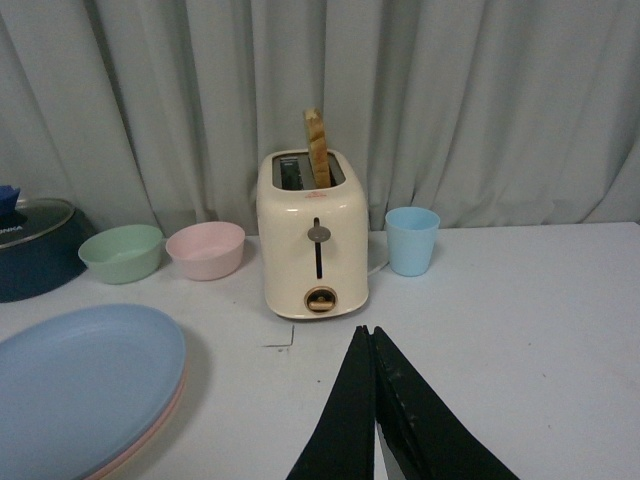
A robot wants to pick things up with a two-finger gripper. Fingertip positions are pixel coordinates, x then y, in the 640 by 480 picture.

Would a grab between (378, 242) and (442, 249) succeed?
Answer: Yes

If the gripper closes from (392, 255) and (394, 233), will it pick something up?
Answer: Yes

